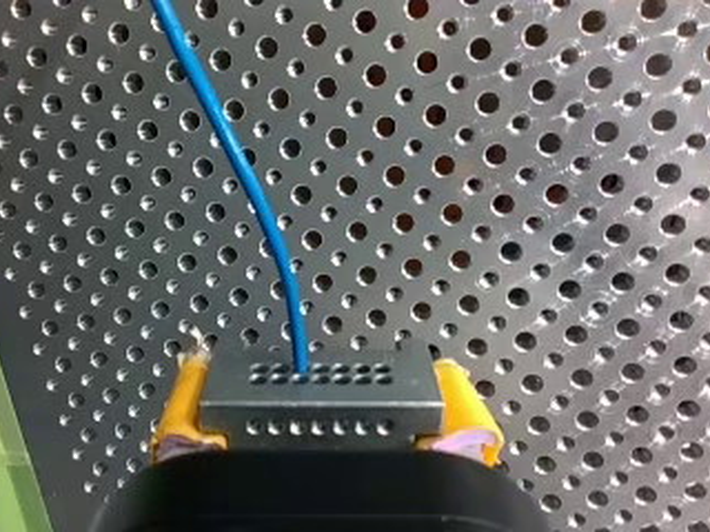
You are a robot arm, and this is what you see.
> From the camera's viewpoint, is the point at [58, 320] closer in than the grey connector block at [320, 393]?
No.
